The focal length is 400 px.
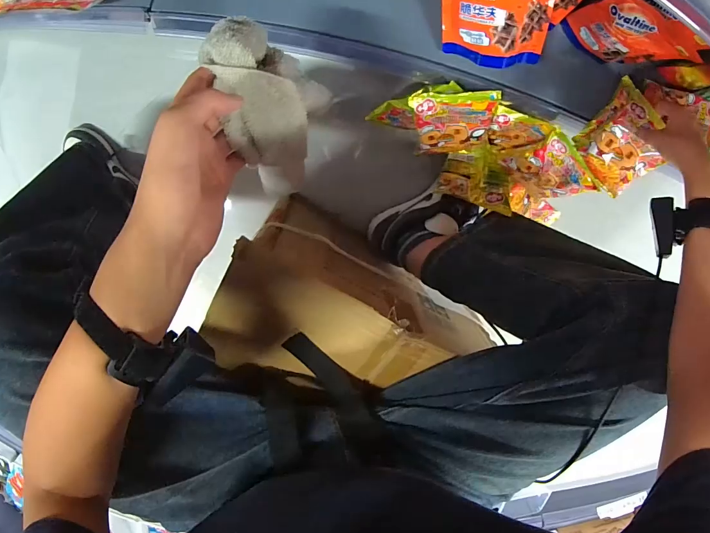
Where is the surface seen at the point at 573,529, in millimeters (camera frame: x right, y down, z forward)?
(693, 933, 977)

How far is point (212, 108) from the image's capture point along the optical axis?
0.237 meters

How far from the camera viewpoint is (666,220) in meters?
0.341

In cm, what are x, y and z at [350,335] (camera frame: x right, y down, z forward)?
(-0.6, 8.2, 47.0)

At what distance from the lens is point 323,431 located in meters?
0.399

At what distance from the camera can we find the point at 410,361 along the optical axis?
19.22 inches

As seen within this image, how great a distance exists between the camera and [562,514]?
0.997 m

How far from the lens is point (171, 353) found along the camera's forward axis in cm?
26.5

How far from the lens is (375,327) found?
47.0 centimetres

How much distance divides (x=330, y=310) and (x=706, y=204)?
44.4cm

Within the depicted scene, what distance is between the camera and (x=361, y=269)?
58.0 centimetres

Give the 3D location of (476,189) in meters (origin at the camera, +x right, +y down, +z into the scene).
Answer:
(0.197, -0.126, 0.613)

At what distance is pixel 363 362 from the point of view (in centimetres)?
48.8
